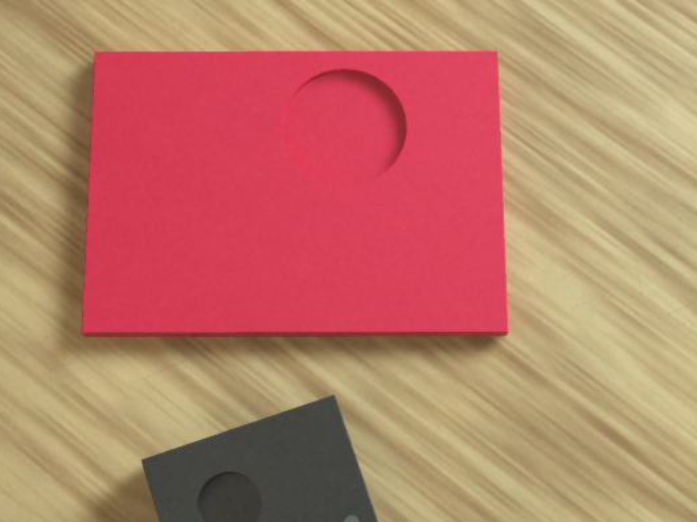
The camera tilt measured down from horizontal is 75 deg.
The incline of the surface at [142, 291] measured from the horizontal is 0 deg.
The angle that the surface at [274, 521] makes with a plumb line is 90 deg.
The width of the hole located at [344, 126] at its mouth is 2.1 inches.
